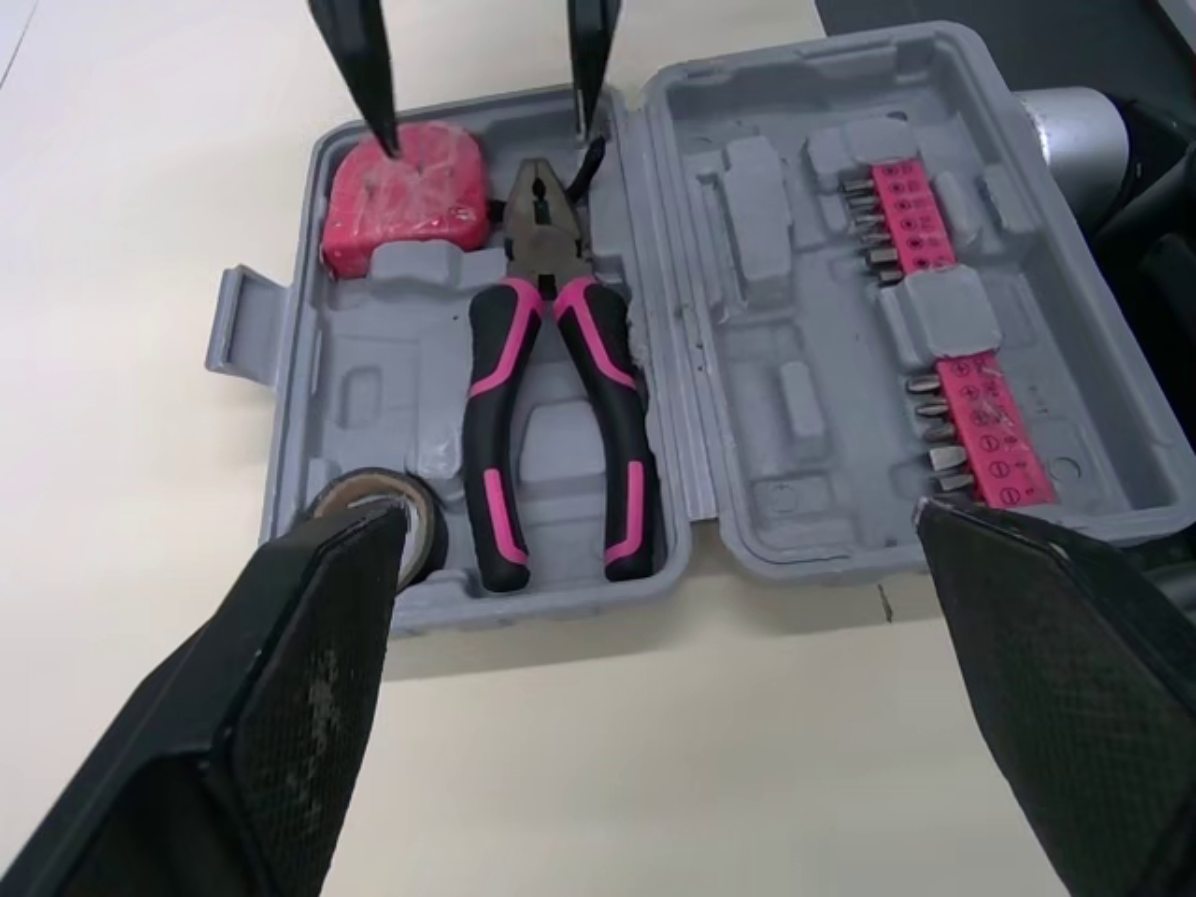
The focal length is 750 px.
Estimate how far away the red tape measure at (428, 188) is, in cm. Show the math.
Physical size ≈ 5.8 cm
Opposite edges: (327, 213), (486, 174)
Size in the image = √((486 - 327)² + (213 - 174)²) = 164 px
Depth = focal length × physical size / size in the image = 750 × 5.8 / 164 = 26.5 cm
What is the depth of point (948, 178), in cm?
23.1
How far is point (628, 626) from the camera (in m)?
0.205
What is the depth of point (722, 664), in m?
0.197
